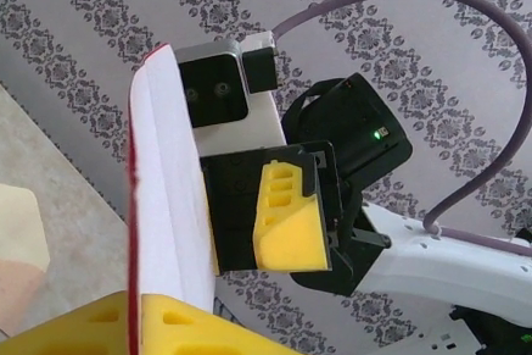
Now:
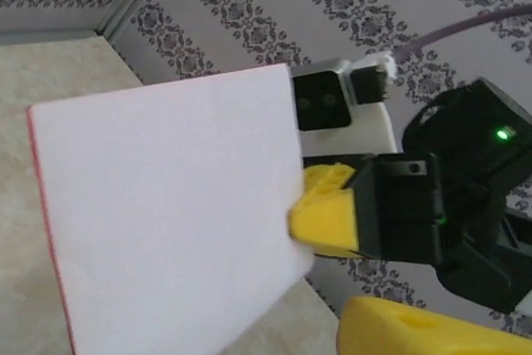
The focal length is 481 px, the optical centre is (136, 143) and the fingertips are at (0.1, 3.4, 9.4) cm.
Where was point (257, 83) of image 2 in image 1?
[159, 72]
